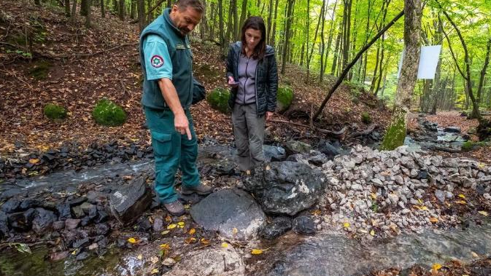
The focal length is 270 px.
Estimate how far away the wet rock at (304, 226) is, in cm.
358.6
